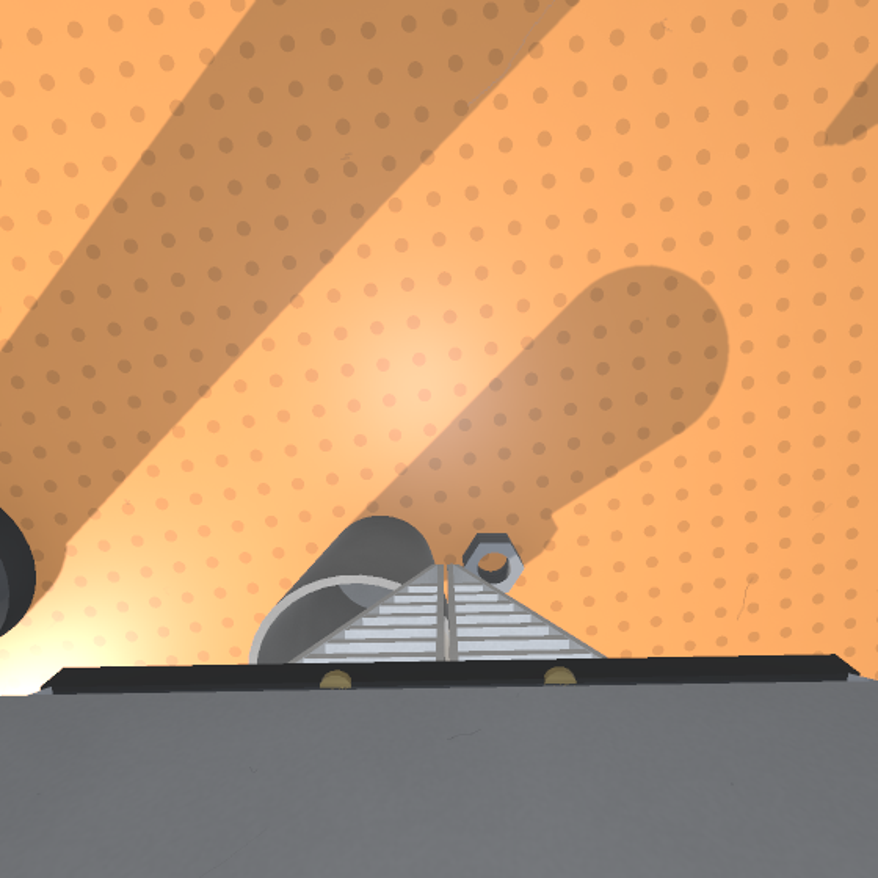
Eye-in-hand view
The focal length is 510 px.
Please estimate the fingertips' distance from the nut. Answer in millimeters. Leave out the unit.
=> 107
Please estimate the fingertips' distance from the surface at column 76, row 420. Answer in millimeters. Leave out the unit.
=> 208
Please estimate the fingertips' distance from the surface at column 353, row 511. Answer in millimeters. Leave out the unit.
=> 122
